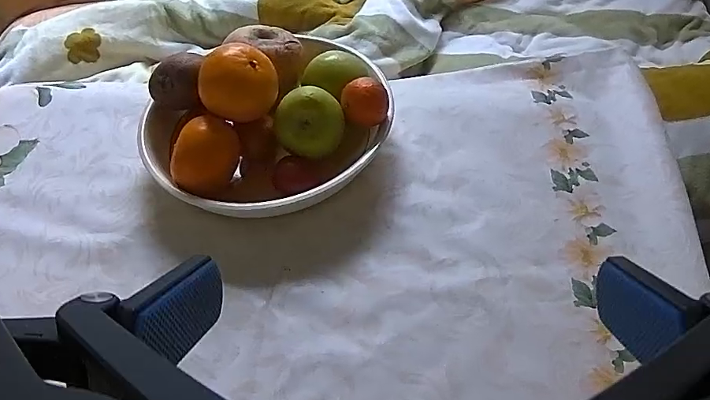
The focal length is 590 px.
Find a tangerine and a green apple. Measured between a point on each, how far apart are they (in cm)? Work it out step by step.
Tangerine: pixel (236, 76), depth ≈ 38.9 cm
Green apple: pixel (310, 116), depth ≈ 40.2 cm
Difference in the image plane ≈ 5.6 cm
Depth difference = 40.2 - 38.9 = 1.3 cm
Distance = √(difference in the image plane² + depth difference²) = √(5.6² + 1.3²) = 5.7 cm
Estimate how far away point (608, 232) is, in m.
0.394
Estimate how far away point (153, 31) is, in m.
0.866
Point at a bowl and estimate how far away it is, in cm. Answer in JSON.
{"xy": [258, 197], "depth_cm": 40.9}
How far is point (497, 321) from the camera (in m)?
0.346
